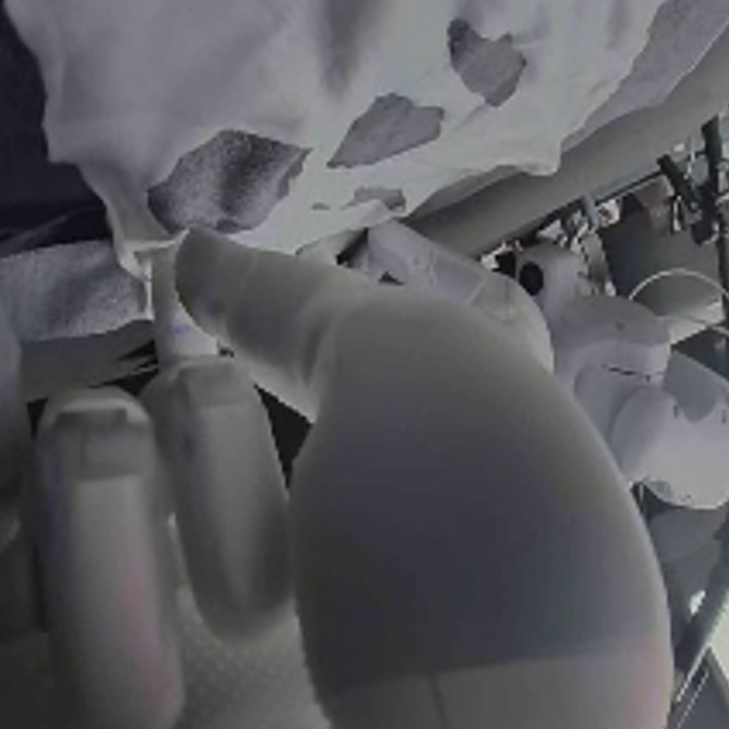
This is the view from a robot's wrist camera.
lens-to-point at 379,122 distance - 125 millimetres
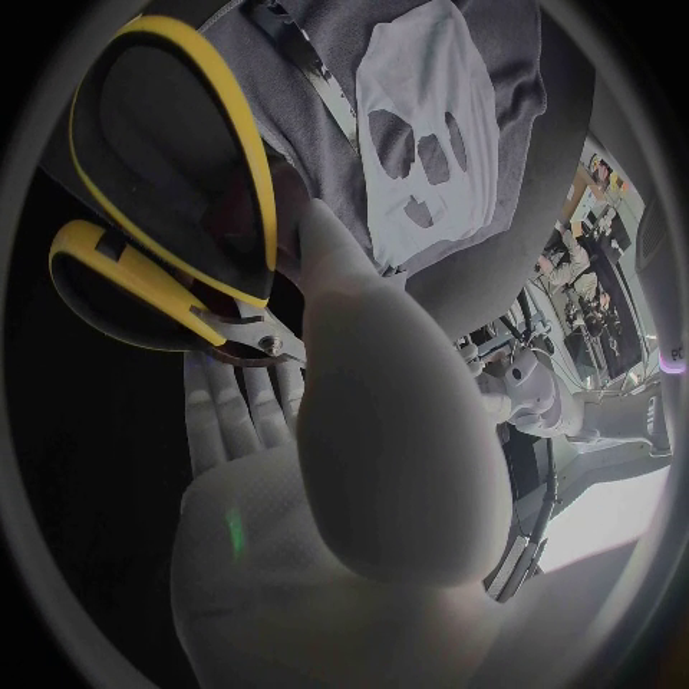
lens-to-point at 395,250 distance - 228 millimetres
